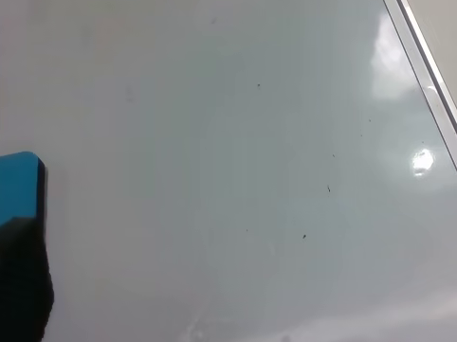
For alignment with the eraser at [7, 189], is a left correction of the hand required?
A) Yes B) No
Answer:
A
